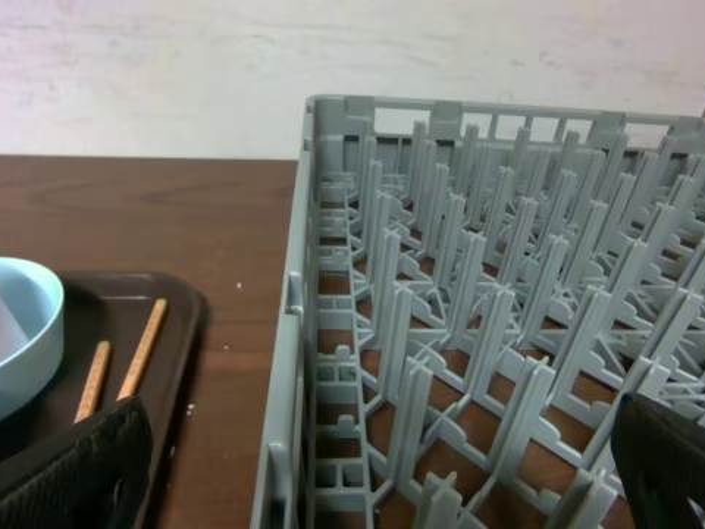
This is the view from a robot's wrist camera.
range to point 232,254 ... 42.2 cm
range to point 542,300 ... 31.7 cm
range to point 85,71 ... 51.9 cm
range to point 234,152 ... 58.3 cm
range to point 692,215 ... 49.1 cm
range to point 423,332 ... 32.3 cm
